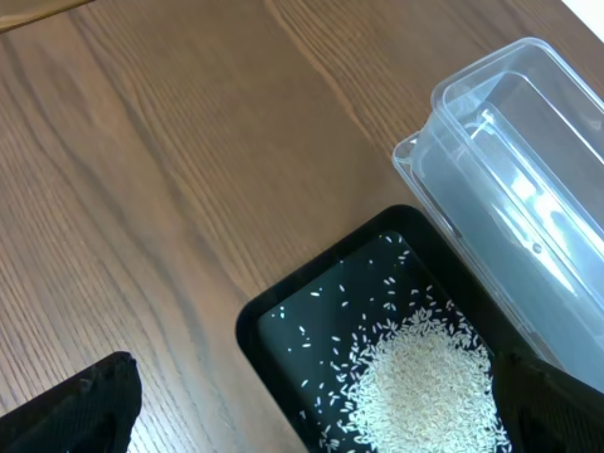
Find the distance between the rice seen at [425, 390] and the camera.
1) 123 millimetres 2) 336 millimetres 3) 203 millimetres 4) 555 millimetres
2)
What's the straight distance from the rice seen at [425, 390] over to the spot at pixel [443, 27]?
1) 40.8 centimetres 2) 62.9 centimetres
1)
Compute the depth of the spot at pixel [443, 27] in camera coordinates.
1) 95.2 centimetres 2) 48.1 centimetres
2)
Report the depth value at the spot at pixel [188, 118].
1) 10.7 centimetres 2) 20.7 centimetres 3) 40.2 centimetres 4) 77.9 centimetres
3)
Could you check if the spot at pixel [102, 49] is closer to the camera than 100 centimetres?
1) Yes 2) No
1)
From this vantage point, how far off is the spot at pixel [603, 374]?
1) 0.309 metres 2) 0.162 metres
1)
